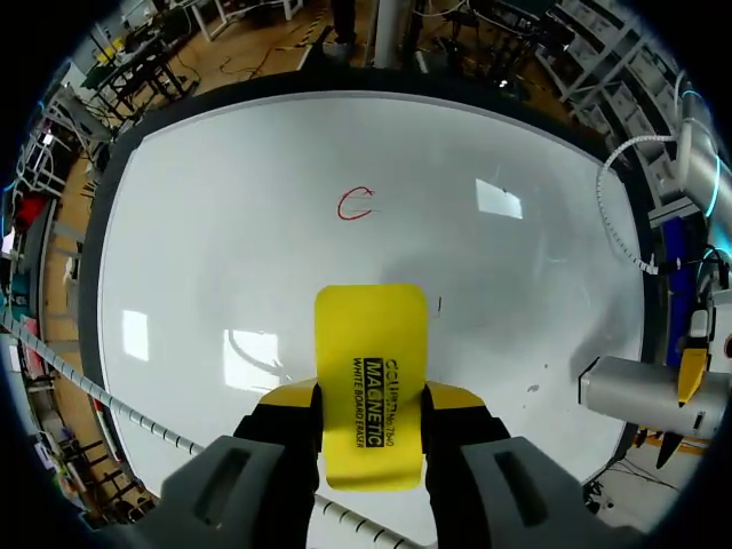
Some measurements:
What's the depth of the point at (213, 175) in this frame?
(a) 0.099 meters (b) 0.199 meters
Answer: b
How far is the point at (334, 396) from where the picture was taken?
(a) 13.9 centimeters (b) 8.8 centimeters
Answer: b
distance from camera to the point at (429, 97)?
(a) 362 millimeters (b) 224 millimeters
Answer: b
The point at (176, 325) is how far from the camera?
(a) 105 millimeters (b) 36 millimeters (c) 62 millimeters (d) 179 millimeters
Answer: d
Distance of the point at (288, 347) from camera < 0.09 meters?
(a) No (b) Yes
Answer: a
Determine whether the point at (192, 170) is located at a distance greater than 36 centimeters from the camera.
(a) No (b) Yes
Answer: a
